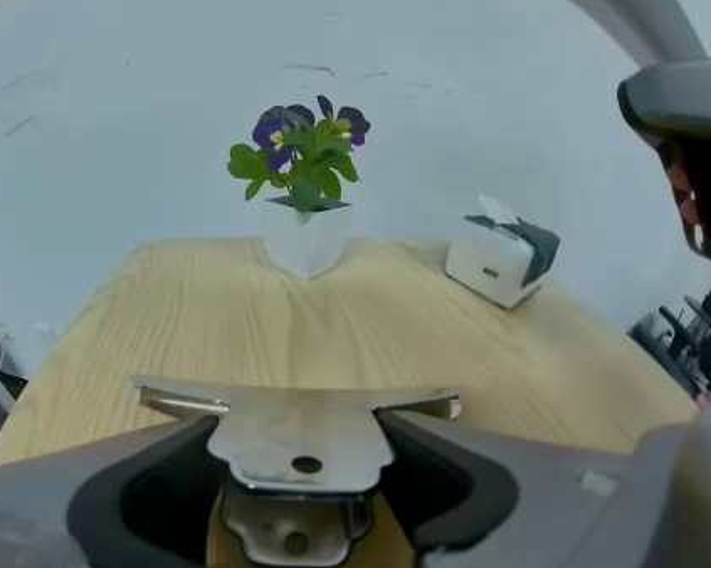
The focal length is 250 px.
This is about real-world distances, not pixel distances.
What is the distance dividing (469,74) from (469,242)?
33.6cm

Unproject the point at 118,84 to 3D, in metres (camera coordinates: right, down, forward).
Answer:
(-0.368, -0.345, 0.236)

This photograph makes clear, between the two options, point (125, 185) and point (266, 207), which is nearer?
point (266, 207)

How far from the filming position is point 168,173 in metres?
0.337

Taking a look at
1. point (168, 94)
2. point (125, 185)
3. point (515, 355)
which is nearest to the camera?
point (515, 355)

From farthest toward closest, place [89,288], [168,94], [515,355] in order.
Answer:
[89,288]
[168,94]
[515,355]

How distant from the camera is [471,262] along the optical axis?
281 millimetres

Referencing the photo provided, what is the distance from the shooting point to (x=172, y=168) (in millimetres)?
335

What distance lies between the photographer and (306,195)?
0.191 metres

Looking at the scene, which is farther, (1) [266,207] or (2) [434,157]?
(2) [434,157]

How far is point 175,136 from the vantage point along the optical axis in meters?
0.312

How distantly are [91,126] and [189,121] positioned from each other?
0.202 metres

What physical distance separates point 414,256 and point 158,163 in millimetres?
443

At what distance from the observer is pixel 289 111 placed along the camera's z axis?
19.1cm

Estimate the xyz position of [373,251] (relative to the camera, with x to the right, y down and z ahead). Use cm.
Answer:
(2.5, -4.4, 34.4)

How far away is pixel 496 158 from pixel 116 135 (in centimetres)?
69.6

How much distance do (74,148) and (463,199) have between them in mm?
751

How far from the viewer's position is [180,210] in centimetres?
37.2

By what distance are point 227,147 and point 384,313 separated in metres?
0.358

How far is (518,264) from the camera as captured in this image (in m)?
0.243

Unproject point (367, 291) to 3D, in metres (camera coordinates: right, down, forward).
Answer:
(0.012, 0.007, 0.250)

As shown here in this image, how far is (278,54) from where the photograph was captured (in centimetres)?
29.5

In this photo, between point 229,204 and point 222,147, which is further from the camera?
point 229,204
